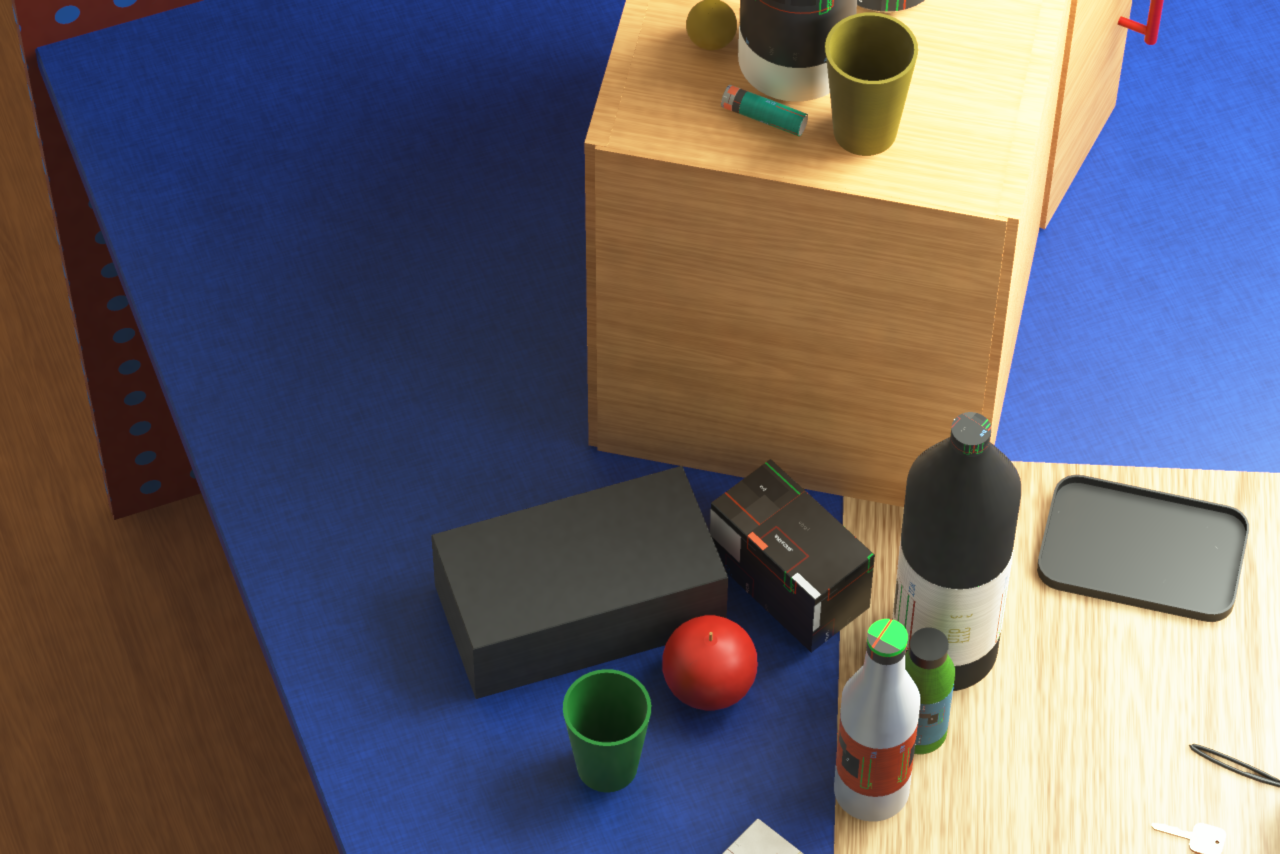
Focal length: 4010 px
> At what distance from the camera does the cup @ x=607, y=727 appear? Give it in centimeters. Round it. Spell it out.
Three hundred eighteen centimetres
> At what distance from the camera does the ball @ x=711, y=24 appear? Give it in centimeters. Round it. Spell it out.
Three hundred five centimetres
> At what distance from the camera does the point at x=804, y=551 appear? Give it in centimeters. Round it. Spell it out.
Three hundred twenty-one centimetres
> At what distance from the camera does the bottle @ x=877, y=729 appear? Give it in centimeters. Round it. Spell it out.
Three hundred four centimetres
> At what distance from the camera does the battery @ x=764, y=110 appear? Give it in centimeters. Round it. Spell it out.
Three hundred two centimetres
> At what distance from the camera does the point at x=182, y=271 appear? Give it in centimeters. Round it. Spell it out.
Three hundred forty-six centimetres
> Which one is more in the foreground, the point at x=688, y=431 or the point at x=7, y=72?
The point at x=688, y=431
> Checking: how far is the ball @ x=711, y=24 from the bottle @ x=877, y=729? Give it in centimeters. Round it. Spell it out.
Fifty-five centimetres
